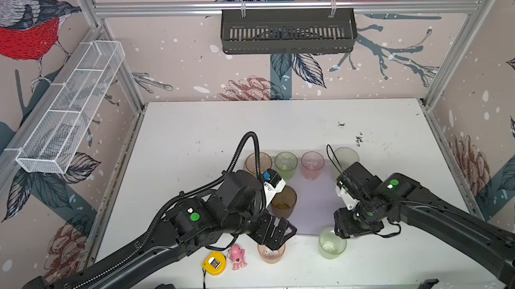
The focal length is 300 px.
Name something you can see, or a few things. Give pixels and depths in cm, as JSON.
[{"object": "pink clear glass", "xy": [312, 164], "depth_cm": 103.4}]
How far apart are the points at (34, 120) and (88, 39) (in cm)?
33.5
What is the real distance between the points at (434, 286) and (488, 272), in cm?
23.0
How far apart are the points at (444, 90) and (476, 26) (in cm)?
26.9
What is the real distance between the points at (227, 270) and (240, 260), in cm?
4.9
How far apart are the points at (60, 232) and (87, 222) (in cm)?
11.4
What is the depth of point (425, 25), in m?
1.02
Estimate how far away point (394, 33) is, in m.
1.04
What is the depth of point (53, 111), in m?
0.73
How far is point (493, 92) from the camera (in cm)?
91.6
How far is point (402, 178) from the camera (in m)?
0.59
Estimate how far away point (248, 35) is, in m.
0.94
